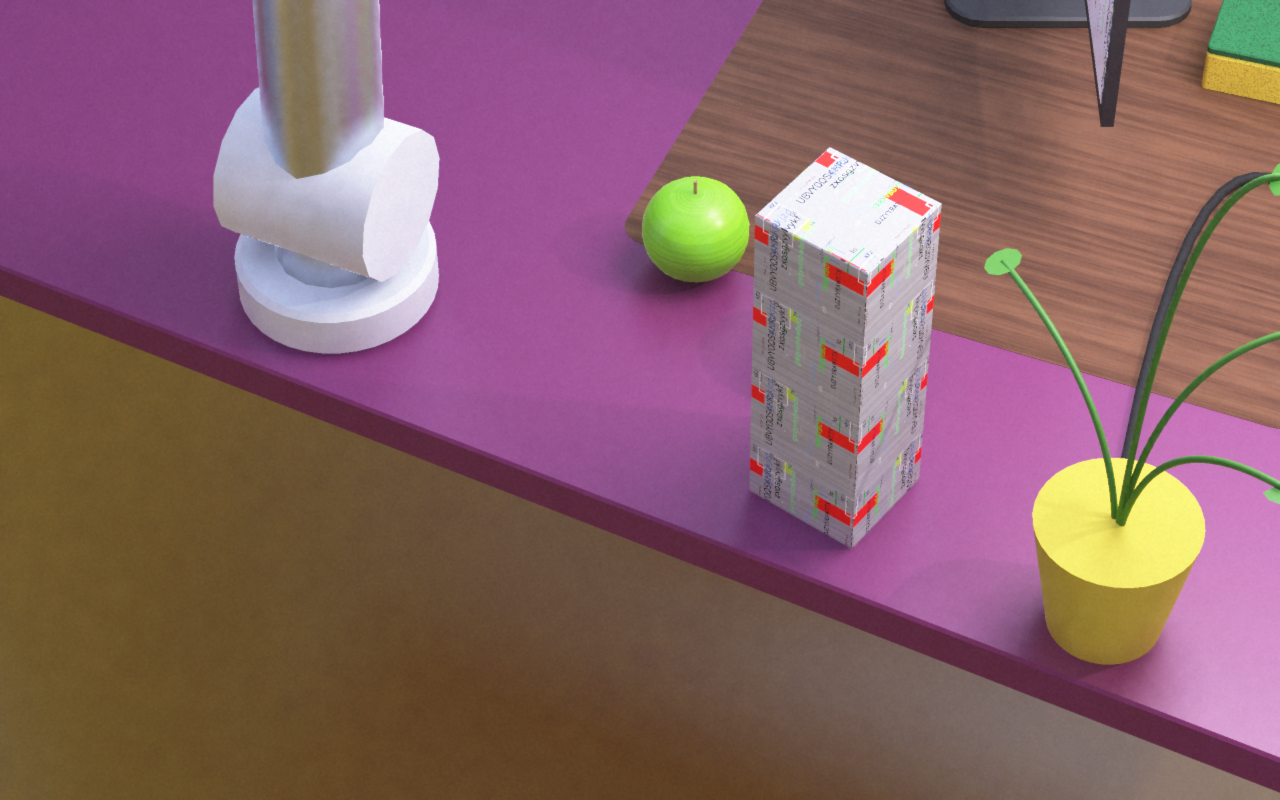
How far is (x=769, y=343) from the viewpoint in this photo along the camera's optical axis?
1706 mm

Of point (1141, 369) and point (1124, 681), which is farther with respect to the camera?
point (1141, 369)

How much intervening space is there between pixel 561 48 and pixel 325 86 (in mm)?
344

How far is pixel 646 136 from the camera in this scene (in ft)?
6.63

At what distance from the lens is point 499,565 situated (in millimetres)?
2611

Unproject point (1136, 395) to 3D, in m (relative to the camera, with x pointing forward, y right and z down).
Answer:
(1.848, 0.301, -0.003)

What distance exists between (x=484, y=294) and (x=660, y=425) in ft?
0.52

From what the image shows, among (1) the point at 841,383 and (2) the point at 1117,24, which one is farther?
(2) the point at 1117,24

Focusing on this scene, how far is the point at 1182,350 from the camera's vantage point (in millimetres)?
1882

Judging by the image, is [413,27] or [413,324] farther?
[413,27]

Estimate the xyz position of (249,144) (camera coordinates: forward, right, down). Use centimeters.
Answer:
(183.0, -23.4, -15.3)

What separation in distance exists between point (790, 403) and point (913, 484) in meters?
0.12

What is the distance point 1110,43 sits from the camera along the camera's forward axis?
1.85 metres

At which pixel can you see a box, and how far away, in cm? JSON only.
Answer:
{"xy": [841, 344], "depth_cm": 166.3}

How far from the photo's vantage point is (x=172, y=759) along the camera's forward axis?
2476 millimetres

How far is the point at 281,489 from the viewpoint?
2673mm

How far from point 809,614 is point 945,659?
0.82 m

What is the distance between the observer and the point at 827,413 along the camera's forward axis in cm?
171.0
